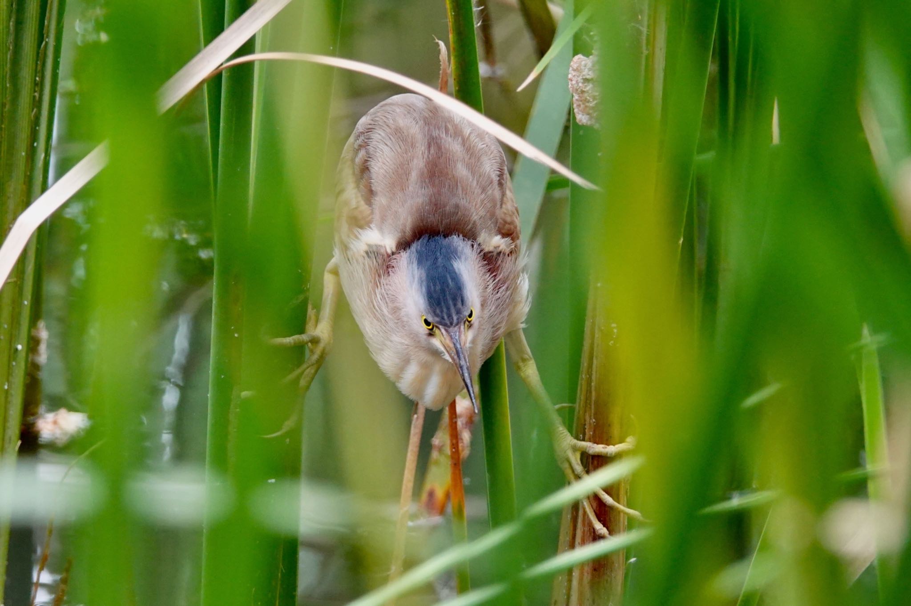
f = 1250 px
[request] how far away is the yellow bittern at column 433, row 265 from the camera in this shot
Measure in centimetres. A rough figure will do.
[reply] 50
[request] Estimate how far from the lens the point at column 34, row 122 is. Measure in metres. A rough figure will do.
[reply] 0.44
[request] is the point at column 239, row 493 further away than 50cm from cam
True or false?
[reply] False.
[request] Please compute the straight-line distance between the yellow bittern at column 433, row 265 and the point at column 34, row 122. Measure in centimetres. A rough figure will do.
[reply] 16
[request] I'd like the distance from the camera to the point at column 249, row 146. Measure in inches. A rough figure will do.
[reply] 14
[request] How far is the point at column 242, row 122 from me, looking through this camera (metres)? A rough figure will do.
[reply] 0.36
